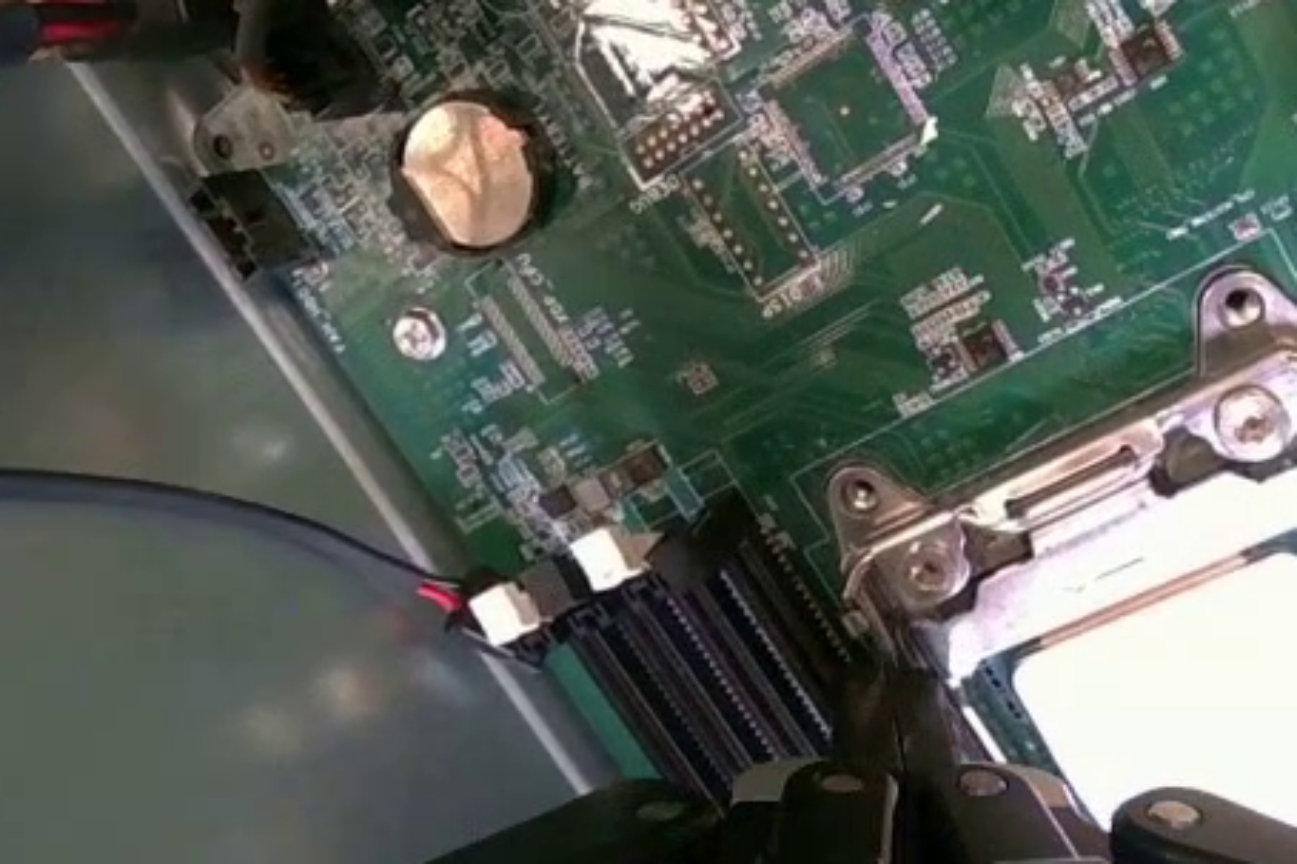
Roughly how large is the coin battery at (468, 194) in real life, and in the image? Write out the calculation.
Actual size ~ 2.0 cm
Endpoints: (468, 101), (468, 249)
Apparent size = 249 - 101 = 148 px
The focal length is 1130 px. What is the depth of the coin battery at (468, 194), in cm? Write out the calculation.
Distance from the camera = focal length * actual size / apparent size = 1130 * 2.0 / 148 = 15.3 cm
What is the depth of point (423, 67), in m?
0.156
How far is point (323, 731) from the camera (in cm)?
14.7
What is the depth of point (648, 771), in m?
0.184
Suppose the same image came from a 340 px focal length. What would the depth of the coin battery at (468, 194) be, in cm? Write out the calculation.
Distance from the camera = focal length * actual size / apparent size = 340 * 2.0 / 148 = 4.6 cm
